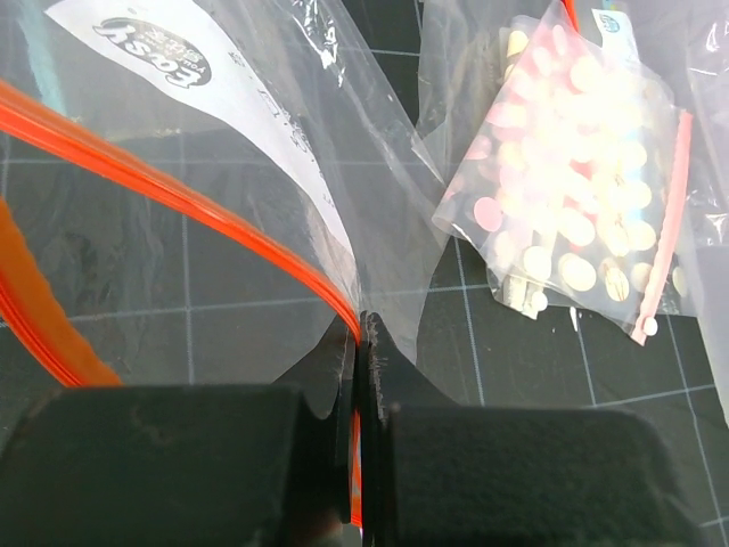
What is the depth value of pixel (168,315) in metres?
Answer: About 0.294 m.
Check whether the distance from the camera to pixel (281,163) is below 0.4 m. Write 1 for yes and 0 for no.
Answer: 1
Which one is closer up, pixel (359,41) or pixel (158,57)?
Answer: Pixel (158,57).
How distant is pixel (218,189) from pixel (523,260) in metres?
Answer: About 0.239 m.
distance camera pixel (218,189)
In metres, please.
Answer: About 0.319 m.
distance pixel (168,315) and pixel (281,163)
In metres, please.
Answer: About 0.136 m.
Give me the depth of pixel (134,243). In metres, please.
Answer: About 0.298 m.
